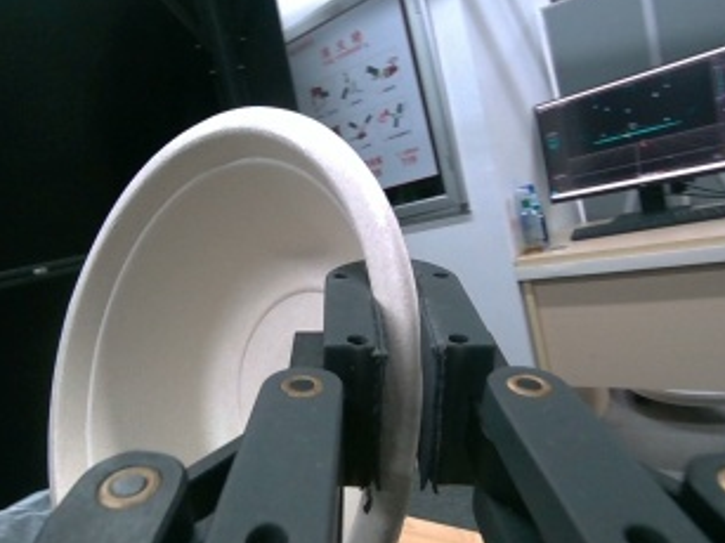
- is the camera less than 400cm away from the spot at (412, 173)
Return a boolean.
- True
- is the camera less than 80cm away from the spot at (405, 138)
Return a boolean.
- False
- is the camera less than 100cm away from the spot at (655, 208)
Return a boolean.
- False
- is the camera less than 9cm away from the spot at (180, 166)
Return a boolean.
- False
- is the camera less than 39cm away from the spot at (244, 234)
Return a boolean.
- True
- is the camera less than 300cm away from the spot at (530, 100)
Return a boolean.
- True
